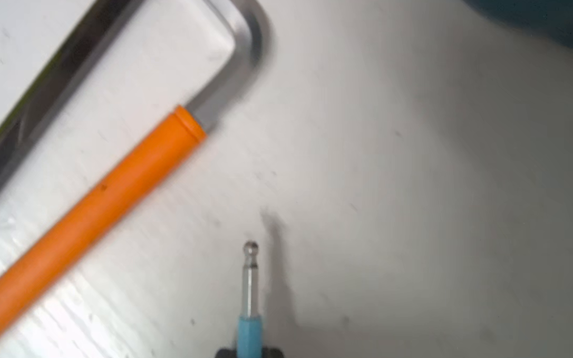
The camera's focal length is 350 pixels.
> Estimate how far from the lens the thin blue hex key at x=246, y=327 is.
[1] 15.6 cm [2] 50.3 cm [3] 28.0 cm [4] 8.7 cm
[4]
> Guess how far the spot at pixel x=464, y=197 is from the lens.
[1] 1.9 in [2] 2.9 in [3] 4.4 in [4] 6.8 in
[3]
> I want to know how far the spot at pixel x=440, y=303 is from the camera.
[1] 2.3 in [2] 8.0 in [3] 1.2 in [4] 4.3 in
[4]
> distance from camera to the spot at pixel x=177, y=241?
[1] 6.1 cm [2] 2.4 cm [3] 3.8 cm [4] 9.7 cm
[4]
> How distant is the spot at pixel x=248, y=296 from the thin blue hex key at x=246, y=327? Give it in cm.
0.7 cm
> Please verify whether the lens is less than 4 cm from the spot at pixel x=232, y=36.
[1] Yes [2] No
[2]
